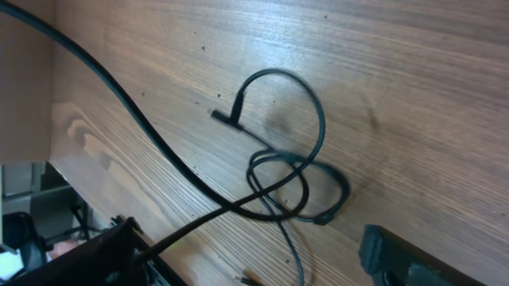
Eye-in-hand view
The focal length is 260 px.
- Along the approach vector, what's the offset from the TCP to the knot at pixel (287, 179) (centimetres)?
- 22.1 centimetres.
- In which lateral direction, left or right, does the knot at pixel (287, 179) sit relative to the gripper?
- Right.
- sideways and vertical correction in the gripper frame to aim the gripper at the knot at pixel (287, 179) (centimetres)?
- Right 4.6 centimetres / down 11.6 centimetres.
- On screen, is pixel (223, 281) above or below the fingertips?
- Below.
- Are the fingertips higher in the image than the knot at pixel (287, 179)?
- No.
